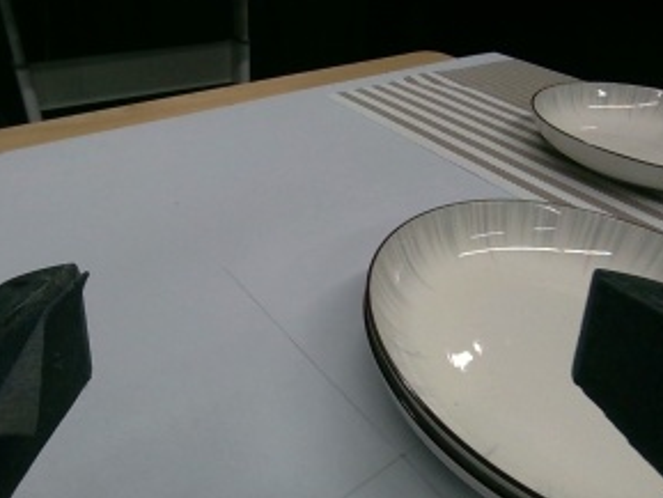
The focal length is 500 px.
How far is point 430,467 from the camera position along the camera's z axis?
191mm

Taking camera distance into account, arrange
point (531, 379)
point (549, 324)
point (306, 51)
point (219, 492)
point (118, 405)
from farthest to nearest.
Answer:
point (306, 51) > point (549, 324) > point (531, 379) > point (118, 405) > point (219, 492)

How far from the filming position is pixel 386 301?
22.1cm

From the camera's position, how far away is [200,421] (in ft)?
0.64

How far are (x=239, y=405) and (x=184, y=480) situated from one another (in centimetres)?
3.8

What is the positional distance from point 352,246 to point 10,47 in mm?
1535

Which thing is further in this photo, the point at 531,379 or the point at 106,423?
the point at 531,379

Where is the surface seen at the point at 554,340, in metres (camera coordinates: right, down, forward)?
(0.104, 0.043, 0.245)

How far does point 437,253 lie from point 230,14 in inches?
68.57

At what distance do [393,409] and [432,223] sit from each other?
0.320 feet

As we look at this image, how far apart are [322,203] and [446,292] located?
0.12 m

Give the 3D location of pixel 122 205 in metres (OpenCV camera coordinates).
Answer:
(-0.136, -0.029, 0.313)

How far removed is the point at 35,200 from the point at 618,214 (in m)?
0.39

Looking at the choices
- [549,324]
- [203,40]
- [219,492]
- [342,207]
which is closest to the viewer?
[219,492]

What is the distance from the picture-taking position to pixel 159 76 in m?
1.68

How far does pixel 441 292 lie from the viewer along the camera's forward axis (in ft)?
0.83

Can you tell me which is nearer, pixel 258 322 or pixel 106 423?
pixel 106 423

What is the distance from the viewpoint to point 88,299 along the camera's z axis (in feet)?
0.79

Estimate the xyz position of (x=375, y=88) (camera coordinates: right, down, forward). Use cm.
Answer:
(4.4, -16.6, 52.7)

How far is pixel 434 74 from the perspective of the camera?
22.65 inches

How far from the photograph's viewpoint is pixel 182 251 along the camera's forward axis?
28.0 cm

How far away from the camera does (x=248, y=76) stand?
1.85 meters

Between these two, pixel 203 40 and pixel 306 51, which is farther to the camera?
pixel 306 51
